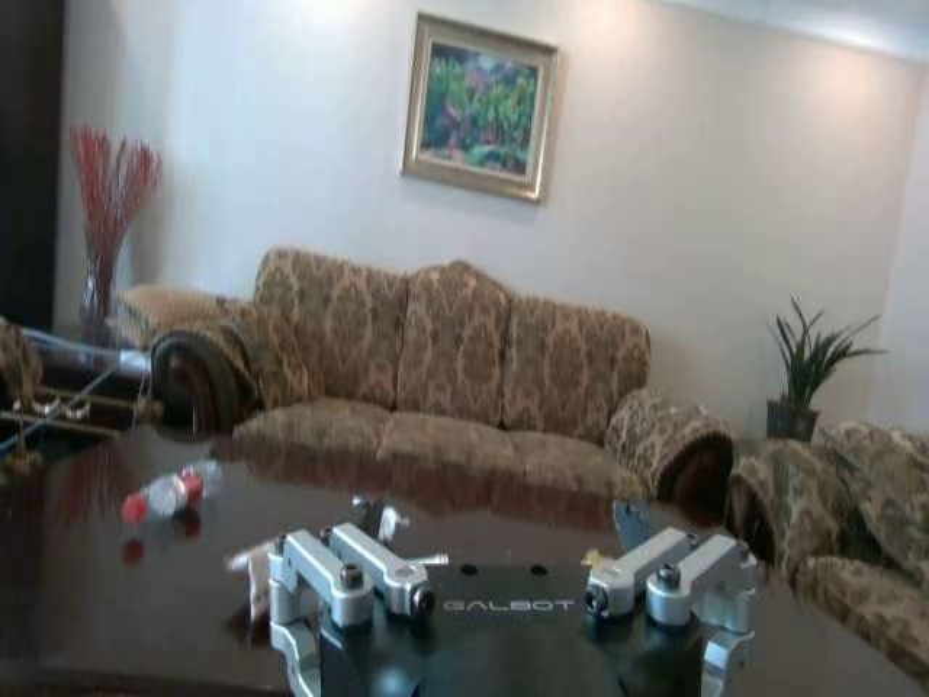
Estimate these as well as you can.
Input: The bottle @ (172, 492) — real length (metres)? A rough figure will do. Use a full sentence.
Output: Lengthwise, the bottle @ (172, 492) comes in at around 0.20 m.
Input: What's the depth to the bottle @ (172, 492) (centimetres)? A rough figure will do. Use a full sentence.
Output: The range from the camera to the bottle @ (172, 492) is 90 cm.
